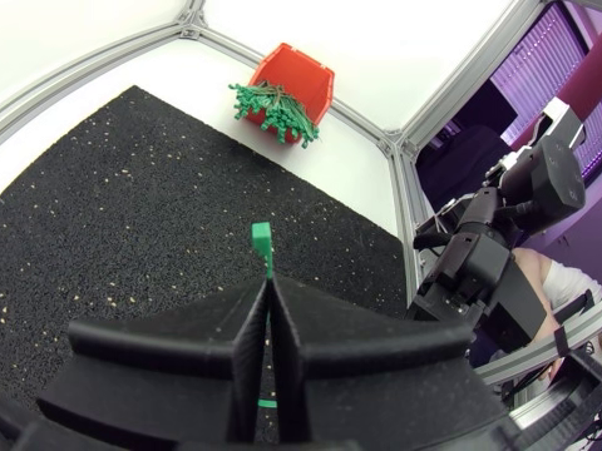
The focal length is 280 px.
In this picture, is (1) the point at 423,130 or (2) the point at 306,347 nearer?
(2) the point at 306,347

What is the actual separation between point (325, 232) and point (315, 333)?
39.5 cm

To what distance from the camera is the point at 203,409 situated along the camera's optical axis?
1.21 inches

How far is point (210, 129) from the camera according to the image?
428 millimetres

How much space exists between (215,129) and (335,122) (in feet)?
1.308

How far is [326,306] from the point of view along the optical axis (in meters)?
0.067

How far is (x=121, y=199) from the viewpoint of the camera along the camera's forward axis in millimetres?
280

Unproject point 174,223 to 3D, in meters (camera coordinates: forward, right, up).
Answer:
(0.307, -0.146, 0.001)

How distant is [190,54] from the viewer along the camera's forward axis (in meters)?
0.558

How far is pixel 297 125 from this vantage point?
0.406m

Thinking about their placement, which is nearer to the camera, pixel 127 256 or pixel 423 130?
pixel 127 256

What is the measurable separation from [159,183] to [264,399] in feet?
0.922

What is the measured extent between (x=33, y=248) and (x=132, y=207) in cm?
12.9

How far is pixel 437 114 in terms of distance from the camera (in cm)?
70.0

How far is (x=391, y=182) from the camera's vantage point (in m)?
0.703

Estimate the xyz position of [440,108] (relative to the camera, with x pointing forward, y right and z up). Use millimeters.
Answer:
(686, 405, 319)

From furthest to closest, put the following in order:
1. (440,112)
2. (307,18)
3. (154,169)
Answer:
1. (440,112)
2. (307,18)
3. (154,169)

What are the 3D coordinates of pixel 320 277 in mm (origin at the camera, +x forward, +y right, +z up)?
(384, 27, -71)

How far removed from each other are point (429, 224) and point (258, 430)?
1.491 feet

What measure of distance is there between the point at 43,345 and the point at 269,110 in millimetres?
398

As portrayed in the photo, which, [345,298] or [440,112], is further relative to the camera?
[440,112]

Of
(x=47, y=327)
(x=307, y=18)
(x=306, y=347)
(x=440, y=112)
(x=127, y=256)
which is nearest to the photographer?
(x=306, y=347)

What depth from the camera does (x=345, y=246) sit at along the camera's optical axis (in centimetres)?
44.9
